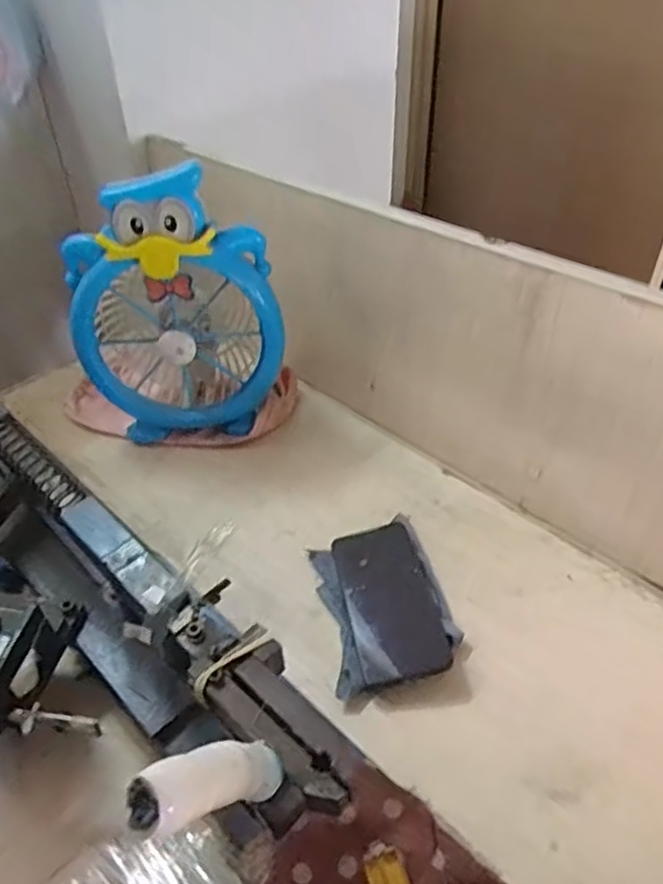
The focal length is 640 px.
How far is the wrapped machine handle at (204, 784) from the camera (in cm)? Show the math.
Opposite edges: (128, 813), (279, 758)
Actual span across the view: about 7.1 cm
Span in the image = sqrt((279 - 128)^2 + (813 - 758)^2) = 161 px
Distance = focal length * actual span / span in the image = 640 * 7.1 / 161 = 28.2 cm
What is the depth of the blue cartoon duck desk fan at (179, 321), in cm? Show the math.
Opposite edges: (191, 160), (191, 446)
Actual span across the view: about 32.4 cm
Span in the image = 446 - 160 = 286 px
Distance = focal length * actual span / span in the image = 640 * 32.4 / 286 = 72.5 cm
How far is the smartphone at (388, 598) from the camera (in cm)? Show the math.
Opposite edges: (368, 531), (422, 677)
Actual span across the view: about 14.5 cm
Span in the image = sqrt((422 - 368)^2 + (677 - 531)^2) = 156 px
Distance = focal length * actual span / span in the image = 640 * 14.5 / 156 = 59.5 cm
